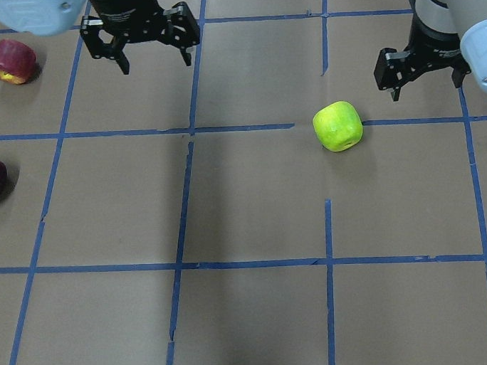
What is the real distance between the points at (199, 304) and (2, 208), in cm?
39.4
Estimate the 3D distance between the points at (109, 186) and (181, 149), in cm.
13.7
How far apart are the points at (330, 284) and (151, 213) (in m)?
0.321
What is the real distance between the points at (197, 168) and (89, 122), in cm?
22.8
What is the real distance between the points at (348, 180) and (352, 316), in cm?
21.6
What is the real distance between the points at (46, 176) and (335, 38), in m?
0.578
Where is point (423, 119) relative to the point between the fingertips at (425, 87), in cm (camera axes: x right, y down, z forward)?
3.3, 4.1, 16.0
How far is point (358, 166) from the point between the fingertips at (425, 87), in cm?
19.9
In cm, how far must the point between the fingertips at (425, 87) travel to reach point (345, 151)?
20.4
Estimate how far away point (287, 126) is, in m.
0.887
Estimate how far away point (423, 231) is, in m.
0.799
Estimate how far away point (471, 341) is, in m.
0.726
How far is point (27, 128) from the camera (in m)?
0.910
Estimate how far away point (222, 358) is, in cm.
73.8
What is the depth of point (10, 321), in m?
0.772
